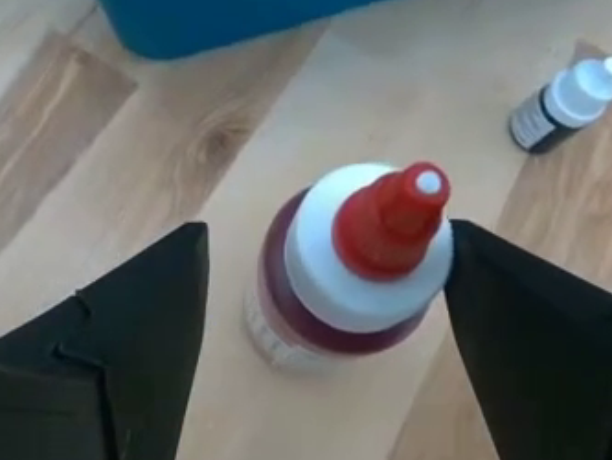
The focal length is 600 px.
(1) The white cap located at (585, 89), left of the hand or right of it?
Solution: right
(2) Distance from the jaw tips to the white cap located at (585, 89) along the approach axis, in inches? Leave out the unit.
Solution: 3.2
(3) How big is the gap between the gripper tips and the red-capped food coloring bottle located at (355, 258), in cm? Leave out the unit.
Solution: 1.5
